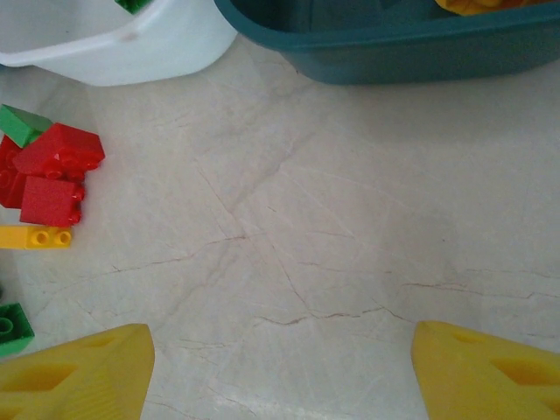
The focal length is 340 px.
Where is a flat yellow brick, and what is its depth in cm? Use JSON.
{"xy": [35, 235], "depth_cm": 22.1}
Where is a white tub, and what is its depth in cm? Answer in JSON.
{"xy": [114, 35], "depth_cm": 15.3}
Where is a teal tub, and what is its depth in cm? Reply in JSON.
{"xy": [395, 35], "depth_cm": 10.6}
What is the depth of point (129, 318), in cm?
22.2
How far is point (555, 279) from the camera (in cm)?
14.0
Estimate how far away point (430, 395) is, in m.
0.084
